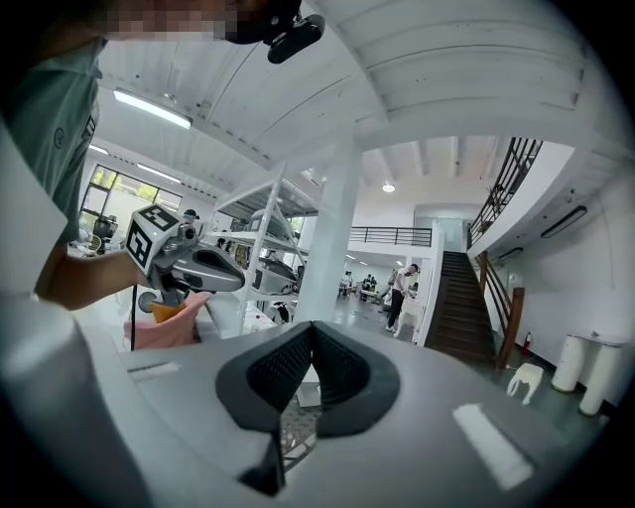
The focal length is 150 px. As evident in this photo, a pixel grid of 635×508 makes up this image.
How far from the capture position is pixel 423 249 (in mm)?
5574

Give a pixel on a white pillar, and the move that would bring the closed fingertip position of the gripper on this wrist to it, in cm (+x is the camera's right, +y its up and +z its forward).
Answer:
(331, 228), offset (12.1, 21.7, 107.1)

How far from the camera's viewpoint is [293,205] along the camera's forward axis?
1.514 meters

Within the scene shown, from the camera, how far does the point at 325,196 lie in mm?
1299

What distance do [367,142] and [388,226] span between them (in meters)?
6.118

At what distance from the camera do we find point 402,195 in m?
6.432

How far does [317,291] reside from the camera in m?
1.117

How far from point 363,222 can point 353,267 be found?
2.396 metres

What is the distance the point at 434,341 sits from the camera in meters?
1.959

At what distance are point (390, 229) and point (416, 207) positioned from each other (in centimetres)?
189.6

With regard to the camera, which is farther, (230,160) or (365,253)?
(365,253)

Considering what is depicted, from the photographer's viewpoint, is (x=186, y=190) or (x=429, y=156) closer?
(x=186, y=190)

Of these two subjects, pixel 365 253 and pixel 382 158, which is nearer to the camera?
pixel 382 158

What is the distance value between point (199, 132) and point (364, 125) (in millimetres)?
2490

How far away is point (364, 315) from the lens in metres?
4.032

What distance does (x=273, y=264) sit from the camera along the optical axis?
46.10 inches

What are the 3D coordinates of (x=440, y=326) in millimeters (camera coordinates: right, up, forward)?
(2319, -1472, 2187)

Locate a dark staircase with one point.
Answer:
[466, 308]

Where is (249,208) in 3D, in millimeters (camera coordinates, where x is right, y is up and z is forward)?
(-858, 512, 1769)
